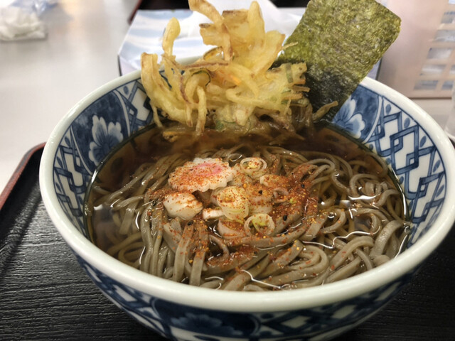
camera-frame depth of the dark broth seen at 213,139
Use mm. 298
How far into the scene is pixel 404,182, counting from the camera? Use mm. 261
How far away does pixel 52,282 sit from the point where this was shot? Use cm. 26.0
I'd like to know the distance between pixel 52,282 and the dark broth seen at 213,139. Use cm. 10.2
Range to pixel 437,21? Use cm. 37.0
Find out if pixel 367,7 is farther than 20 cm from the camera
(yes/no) Yes.
